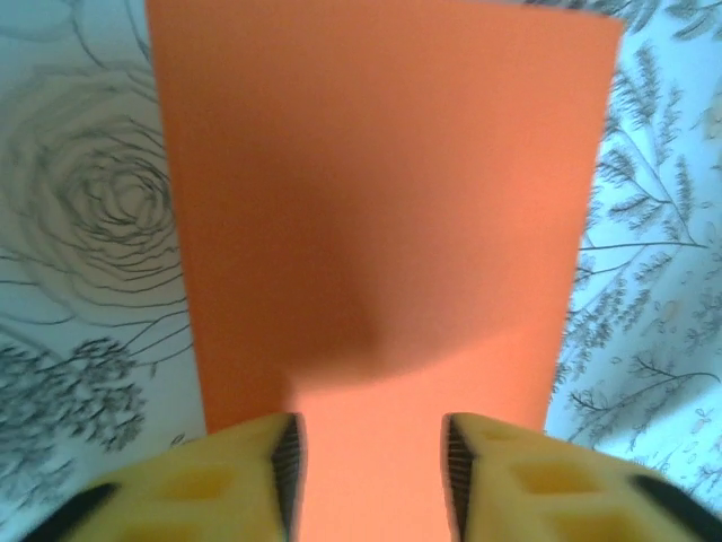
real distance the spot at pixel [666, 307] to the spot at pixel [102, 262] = 17 centimeters
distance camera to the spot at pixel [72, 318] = 7 centimeters
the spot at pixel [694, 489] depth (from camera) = 23 centimeters
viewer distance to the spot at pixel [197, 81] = 7 centimeters
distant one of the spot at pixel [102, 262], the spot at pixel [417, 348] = The spot at pixel [417, 348]
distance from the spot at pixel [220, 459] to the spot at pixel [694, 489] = 27 centimeters
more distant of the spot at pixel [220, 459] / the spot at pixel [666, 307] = The spot at pixel [666, 307]
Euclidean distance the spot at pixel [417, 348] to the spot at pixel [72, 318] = 7 centimeters
